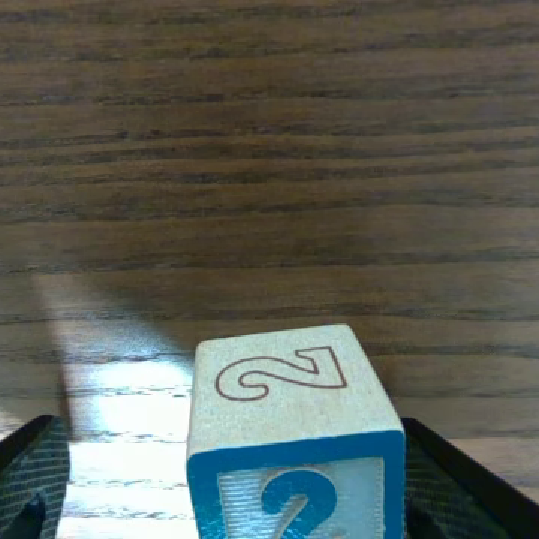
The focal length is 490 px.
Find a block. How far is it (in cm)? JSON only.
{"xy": [297, 434], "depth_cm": 6.3}
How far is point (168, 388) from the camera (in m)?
0.096
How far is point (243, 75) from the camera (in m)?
0.077
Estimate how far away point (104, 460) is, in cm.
10.3
